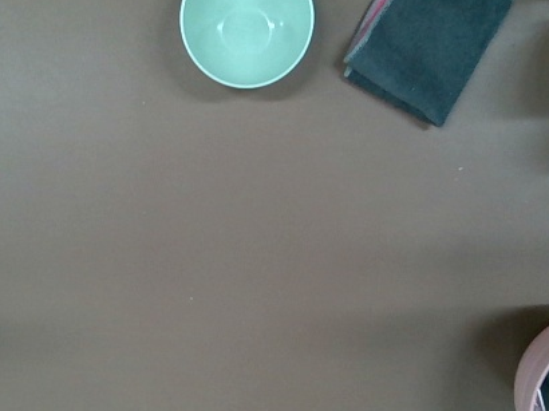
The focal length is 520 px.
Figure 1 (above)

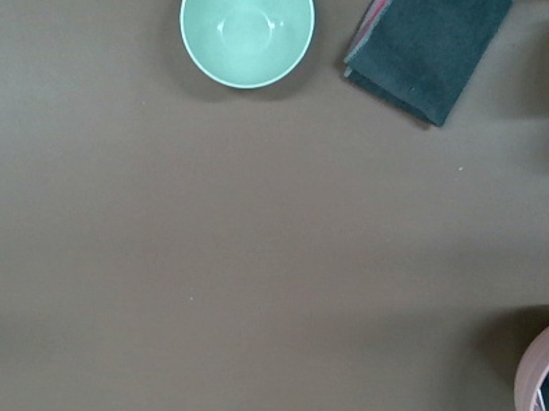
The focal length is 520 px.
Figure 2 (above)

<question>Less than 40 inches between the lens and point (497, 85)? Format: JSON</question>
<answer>{"value": true}</answer>
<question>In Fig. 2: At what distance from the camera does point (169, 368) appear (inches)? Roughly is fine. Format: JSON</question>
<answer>{"value_in": 22}</answer>
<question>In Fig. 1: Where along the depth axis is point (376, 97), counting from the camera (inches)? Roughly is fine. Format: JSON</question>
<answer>{"value_in": 21}</answer>
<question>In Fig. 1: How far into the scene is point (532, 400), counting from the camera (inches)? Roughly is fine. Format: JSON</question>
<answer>{"value_in": 19}</answer>
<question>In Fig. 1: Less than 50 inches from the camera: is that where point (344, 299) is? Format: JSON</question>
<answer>{"value": true}</answer>
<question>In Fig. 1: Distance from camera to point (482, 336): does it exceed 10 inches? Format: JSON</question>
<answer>{"value": true}</answer>
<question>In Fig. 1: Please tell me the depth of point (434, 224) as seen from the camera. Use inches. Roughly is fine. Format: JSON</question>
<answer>{"value_in": 22}</answer>
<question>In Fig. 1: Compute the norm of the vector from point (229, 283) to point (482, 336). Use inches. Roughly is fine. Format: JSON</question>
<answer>{"value_in": 11}</answer>
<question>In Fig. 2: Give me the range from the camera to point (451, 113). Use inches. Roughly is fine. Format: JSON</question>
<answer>{"value_in": 21}</answer>
